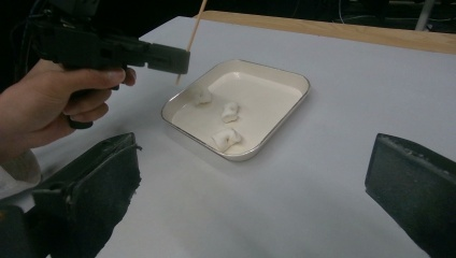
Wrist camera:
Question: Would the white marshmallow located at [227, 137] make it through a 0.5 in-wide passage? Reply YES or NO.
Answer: NO

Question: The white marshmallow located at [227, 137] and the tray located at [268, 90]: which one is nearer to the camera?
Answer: The white marshmallow, it seems.

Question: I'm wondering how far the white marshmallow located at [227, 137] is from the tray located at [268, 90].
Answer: That's roughly 4.0 in.

